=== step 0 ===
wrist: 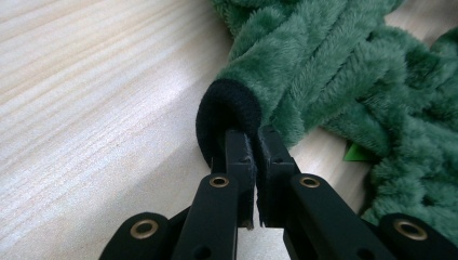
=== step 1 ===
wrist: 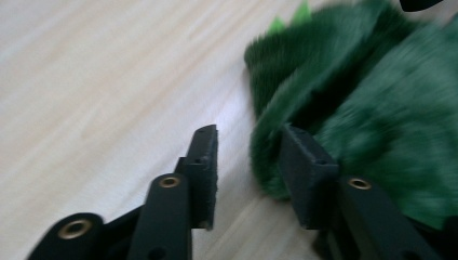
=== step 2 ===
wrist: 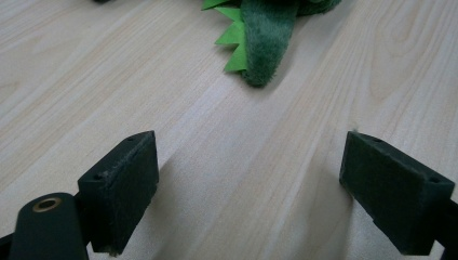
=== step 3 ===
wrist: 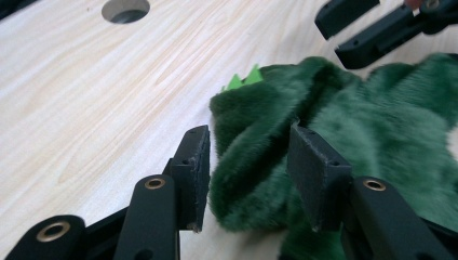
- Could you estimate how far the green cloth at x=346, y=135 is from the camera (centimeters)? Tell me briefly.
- About 10.2 cm from the camera.
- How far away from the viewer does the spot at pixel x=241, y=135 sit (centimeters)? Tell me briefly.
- 13.6 cm.
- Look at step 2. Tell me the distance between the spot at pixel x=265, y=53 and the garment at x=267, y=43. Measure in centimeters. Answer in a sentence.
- They're about 0.5 cm apart.
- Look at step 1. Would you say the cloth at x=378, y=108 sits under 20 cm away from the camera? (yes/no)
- yes
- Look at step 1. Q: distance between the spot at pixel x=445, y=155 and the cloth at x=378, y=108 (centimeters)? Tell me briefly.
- Looks like 2.8 cm.
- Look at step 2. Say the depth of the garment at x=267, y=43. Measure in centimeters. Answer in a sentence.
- It's 12.0 cm away.
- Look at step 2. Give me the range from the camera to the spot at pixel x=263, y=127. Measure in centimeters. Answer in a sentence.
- The depth is 11.6 cm.
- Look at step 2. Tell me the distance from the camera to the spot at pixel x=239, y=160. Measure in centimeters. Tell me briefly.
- Roughly 10.8 cm.
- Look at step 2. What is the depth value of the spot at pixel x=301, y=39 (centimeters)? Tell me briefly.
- 14.5 cm.
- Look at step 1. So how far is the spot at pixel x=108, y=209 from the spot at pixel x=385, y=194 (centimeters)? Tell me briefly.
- Straight line: 13.1 cm.
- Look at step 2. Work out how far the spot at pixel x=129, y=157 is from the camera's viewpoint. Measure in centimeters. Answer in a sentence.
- That's 6.9 cm.
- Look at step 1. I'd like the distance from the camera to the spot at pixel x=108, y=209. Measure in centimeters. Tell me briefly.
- Close to 13.0 cm.
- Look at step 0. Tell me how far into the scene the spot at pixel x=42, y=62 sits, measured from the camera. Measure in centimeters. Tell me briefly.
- Looks like 11.8 cm.
